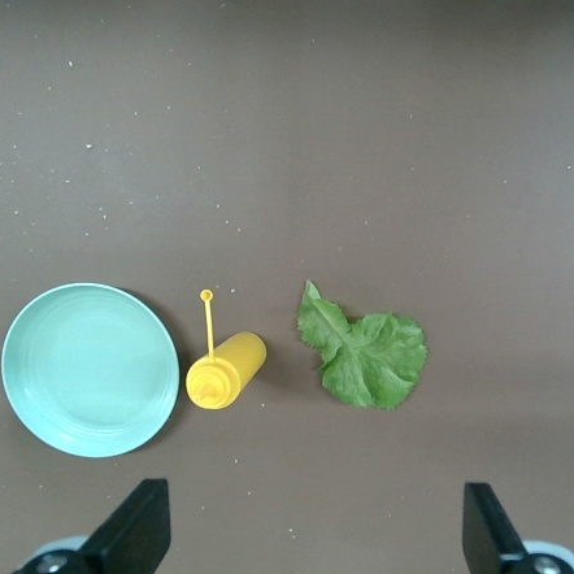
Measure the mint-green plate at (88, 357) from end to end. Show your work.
True size: about 19.6 cm
Edges: (1, 370), (178, 370)
Size in the image = 178 - 1 = 177 px
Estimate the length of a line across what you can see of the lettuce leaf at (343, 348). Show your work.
True size: about 14.3 cm
Edges: (300, 332), (418, 376)
Size in the image = sqrt((418 - 300)^2 + (376 - 332)^2) = 126 px
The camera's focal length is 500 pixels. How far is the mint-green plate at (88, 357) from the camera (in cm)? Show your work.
Distance = focal length * true size / size in the image = 500 * 19.6 / 177 = 55.4 cm
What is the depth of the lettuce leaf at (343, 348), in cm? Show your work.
Distance = focal length * true size / size in the image = 500 * 14.3 / 126 = 56.7 cm
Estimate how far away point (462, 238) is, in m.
0.563
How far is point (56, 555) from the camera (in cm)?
11.1
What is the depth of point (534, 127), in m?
0.549
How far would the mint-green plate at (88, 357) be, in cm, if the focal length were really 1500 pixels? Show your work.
Distance = focal length * true size / size in the image = 1500 * 19.6 / 177 = 166.1 cm
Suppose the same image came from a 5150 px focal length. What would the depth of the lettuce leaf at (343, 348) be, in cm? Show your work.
Distance = focal length * true size / size in the image = 5150 * 14.3 / 126 = 584.5 cm
